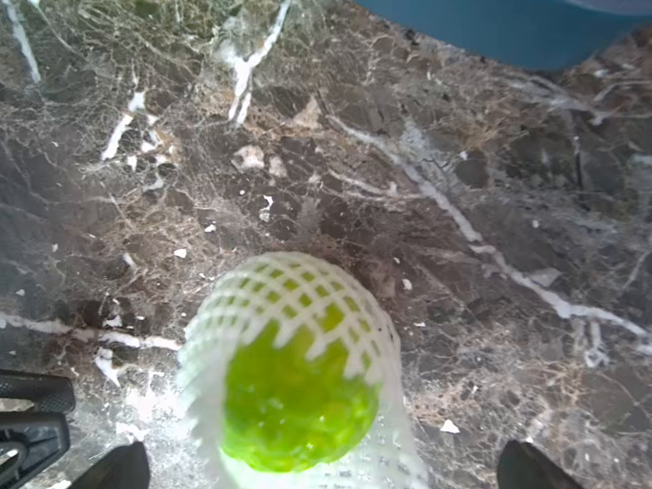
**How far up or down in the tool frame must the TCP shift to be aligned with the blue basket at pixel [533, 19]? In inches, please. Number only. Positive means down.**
-4.0

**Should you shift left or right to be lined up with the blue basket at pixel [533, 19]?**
right

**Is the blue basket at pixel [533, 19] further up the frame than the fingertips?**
yes

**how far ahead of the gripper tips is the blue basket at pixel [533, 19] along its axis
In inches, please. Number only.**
3.5

